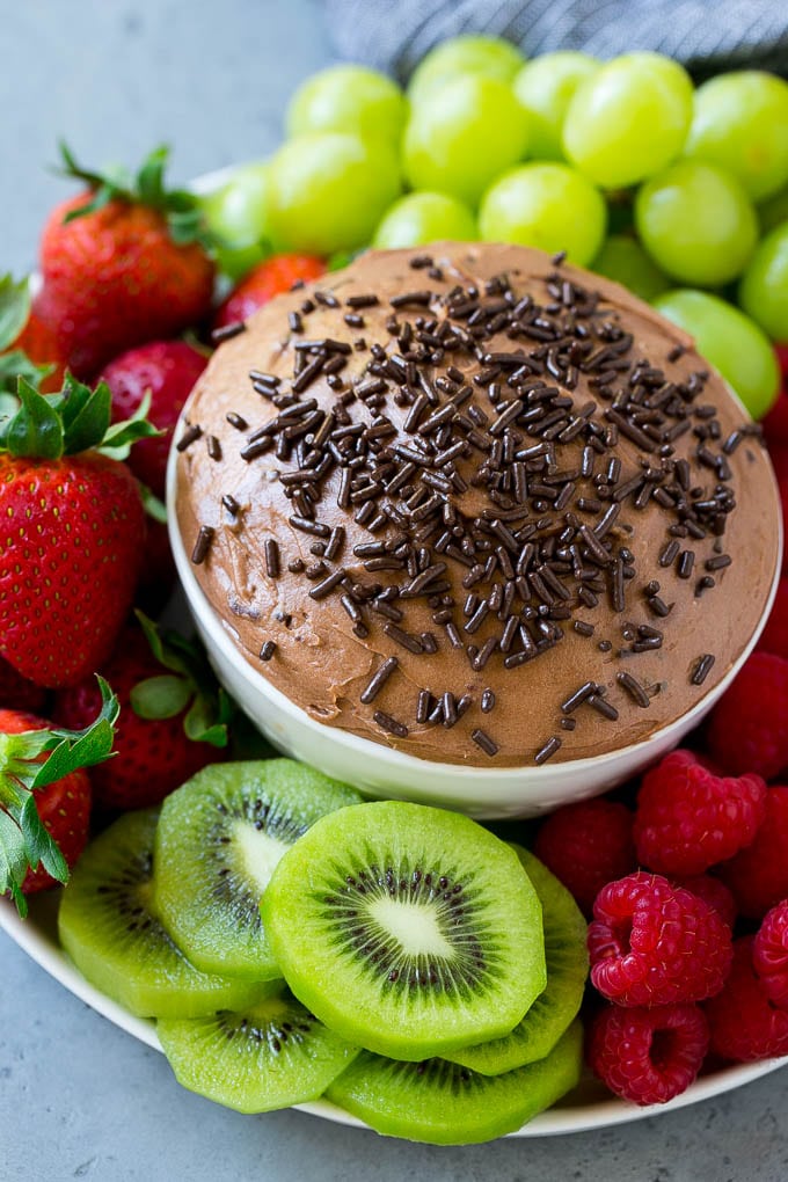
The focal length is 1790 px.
The estimated distance from the green grape at (628, 119) to the kiwi slice at (407, 928) is 15.4 centimetres.
The span of the kiwi slice at (407, 928) from edge to edge is 4.6 centimetres.
Width-wise, the raspberry at (656, 943) comes in at 2.2 centimetres.
The strawberry at (123, 264) is roughly 3.4 centimetres across.
The physical width of the green grape at (628, 119) comes out to 2.2 centimetres.
